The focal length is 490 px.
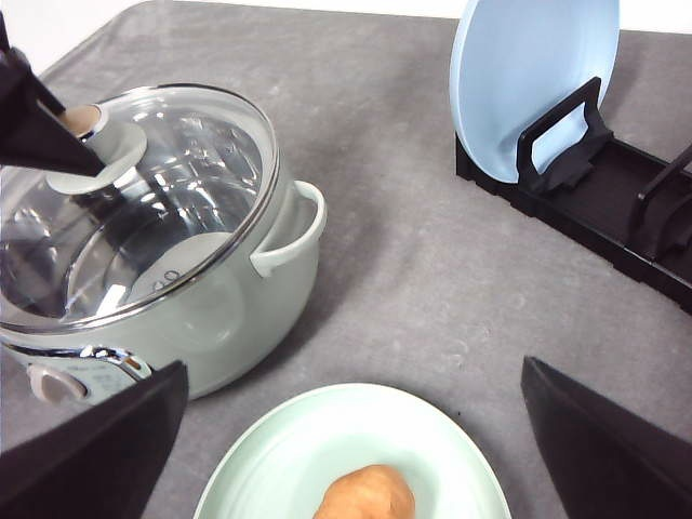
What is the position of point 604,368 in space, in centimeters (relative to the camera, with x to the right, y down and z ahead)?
(18.1, 8.0, 35.6)

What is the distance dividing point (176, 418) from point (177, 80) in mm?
693

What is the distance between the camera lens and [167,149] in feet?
1.451

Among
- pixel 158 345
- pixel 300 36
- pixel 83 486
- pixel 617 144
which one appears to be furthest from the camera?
pixel 300 36

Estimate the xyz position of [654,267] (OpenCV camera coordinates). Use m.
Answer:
(0.225, 0.007, 0.371)

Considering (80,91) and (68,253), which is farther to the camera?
(80,91)

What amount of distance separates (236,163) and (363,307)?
0.169 meters

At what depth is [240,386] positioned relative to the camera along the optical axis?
397mm

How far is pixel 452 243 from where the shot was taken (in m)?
0.447

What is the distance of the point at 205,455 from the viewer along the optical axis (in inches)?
14.47

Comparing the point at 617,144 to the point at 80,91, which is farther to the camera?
the point at 80,91

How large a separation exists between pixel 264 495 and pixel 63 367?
0.156 meters

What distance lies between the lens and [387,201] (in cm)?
49.3

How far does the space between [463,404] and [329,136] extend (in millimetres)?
346

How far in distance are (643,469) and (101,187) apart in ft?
1.069

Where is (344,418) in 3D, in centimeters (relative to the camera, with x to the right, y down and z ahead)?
(-0.8, 11.7, 35.5)

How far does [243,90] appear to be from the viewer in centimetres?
66.2

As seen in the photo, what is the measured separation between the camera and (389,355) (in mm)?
392

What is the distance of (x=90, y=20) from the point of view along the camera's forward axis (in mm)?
883

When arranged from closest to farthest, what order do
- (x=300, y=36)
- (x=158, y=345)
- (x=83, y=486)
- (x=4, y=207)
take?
(x=83, y=486) < (x=158, y=345) < (x=4, y=207) < (x=300, y=36)

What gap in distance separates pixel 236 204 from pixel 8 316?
20.1 cm

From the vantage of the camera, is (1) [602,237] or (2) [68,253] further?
(2) [68,253]

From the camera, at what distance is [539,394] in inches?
4.46
